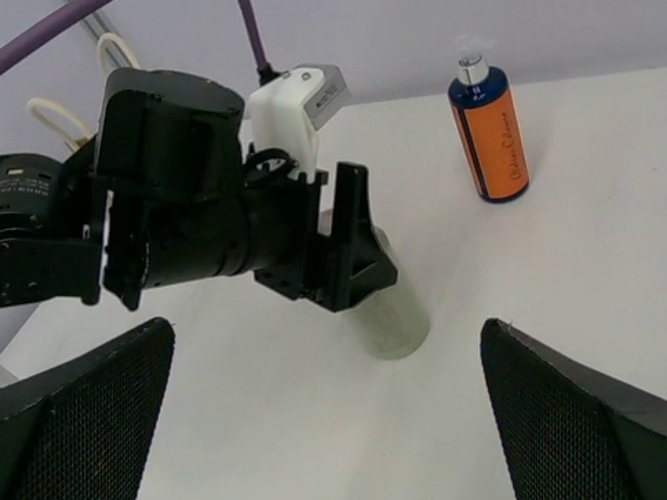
depth margin the cylinder located at x=393, y=323 over the surface at x=167, y=134 - 21.3 cm
true distance the surface at x=539, y=470 to the cylinder located at x=393, y=323 - 36.1 cm
the surface at x=43, y=335 observed depth - 77.0 cm
farther object (the surface at x=539, y=470 | the surface at x=422, y=405) - the surface at x=422, y=405
depth of the surface at x=172, y=442 - 53.4 cm
lens-to-surface at x=463, y=98 distance - 50.0 cm
the surface at x=536, y=263 distance to camera - 50.3 cm
